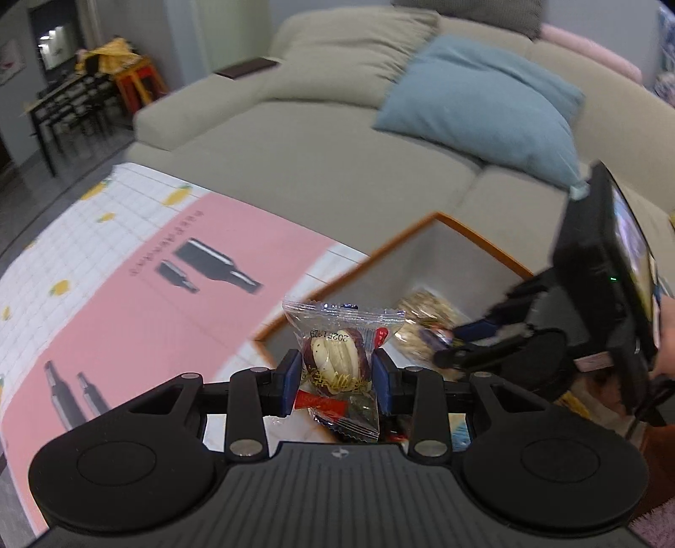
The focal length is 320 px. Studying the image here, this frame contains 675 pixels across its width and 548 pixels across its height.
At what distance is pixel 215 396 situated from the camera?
0.088 meters

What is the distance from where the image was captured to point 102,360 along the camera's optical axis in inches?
12.73

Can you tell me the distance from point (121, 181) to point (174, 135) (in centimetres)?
20.7

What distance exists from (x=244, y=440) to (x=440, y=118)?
1.983 feet

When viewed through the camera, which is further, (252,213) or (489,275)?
(252,213)

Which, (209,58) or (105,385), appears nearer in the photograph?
(105,385)

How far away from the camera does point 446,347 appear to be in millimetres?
239

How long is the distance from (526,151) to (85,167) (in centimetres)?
279.0

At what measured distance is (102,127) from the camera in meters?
2.258

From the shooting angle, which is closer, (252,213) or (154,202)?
(252,213)

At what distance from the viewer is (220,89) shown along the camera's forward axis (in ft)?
2.643

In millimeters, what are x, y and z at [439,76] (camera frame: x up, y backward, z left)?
(430, -532, -209)

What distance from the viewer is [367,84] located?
2.111ft

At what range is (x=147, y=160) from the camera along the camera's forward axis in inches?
27.08

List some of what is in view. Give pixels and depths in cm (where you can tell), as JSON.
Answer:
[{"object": "blue cushion", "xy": [481, 110], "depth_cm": 47.8}, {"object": "orange box", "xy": [477, 238], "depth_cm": 26.3}, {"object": "beige sofa", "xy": [321, 139], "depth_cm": 60.5}, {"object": "clear-wrapped date-and-nut sweet", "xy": [336, 363]}]

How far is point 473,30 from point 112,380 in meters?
1.118

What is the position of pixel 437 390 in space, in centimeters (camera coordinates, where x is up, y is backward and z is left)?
(-3.2, -8.6, -2.9)

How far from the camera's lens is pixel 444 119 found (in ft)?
1.675
